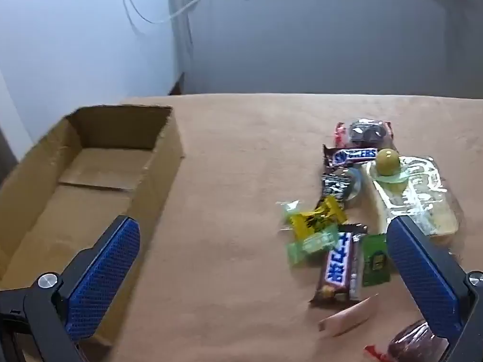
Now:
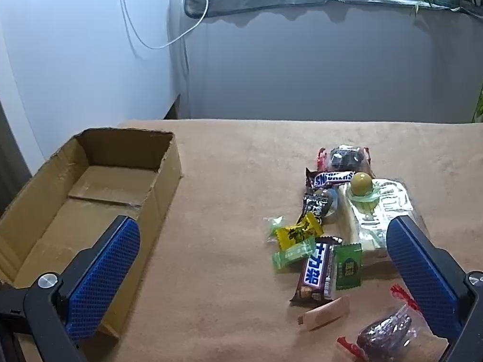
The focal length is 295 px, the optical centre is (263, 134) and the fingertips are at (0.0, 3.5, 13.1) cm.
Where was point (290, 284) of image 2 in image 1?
[309, 281]
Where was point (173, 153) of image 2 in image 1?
[172, 130]
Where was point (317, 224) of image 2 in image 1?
[339, 209]
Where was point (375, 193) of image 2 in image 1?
[403, 173]
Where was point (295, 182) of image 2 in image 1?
[311, 160]
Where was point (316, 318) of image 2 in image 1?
[340, 323]
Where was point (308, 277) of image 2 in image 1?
[330, 274]
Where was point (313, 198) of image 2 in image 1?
[332, 178]
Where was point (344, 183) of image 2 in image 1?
[367, 161]
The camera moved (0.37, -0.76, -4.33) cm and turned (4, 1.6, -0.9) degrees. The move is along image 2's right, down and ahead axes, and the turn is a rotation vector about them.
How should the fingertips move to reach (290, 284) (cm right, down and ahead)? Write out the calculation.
Same point in image 1: (309, 281)
Lens distortion: too large to triangulate
Estimated depth ≈ 25.0 cm
Right of the camera ≈ 2.5 cm
Down from the camera ≈ 14.1 cm
Offset = (right, down, depth) − fingertips = (2.5, 14.1, 25.0) − (0.0, 3.5, 13.1) = (2.5, 10.6, 11.9) cm
Between the fingers? no
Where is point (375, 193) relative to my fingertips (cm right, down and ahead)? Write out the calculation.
Same point in image 1: (403, 173)
Lens distortion: too large to triangulate
Estimated depth ≈ 30.3 cm
Right of the camera ≈ 12.3 cm
Down from the camera ≈ 6.6 cm
Offset = (right, down, depth) − fingertips = (12.3, 6.6, 30.3) − (0.0, 3.5, 13.1) = (12.3, 3.1, 17.2) cm
Between the fingers? no
